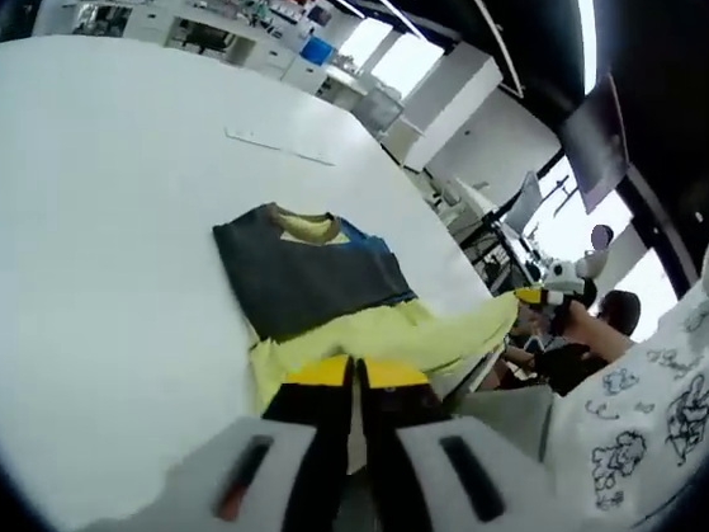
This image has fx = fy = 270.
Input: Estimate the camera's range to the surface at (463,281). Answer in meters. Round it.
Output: 0.73 m
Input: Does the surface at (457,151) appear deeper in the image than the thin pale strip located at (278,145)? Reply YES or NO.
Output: YES
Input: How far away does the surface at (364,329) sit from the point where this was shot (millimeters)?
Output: 364 mm
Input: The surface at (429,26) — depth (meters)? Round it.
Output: 3.58 m
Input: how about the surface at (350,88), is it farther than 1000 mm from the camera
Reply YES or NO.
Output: YES
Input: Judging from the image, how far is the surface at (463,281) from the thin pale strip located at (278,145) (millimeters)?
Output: 612 mm
